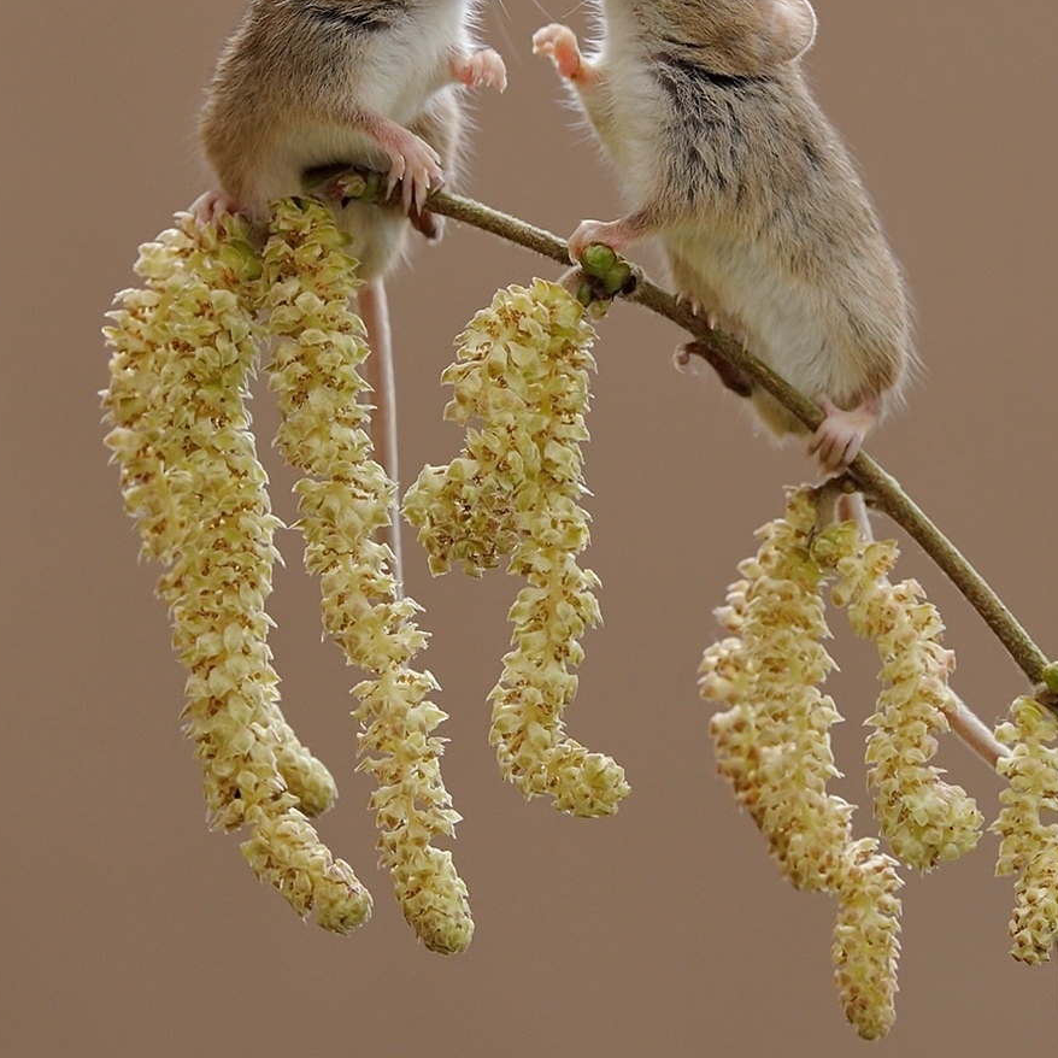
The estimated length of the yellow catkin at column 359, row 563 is 0.067m.
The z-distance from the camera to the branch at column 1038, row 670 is 0.248m.
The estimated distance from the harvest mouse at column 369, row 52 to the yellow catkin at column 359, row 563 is 0.058m.
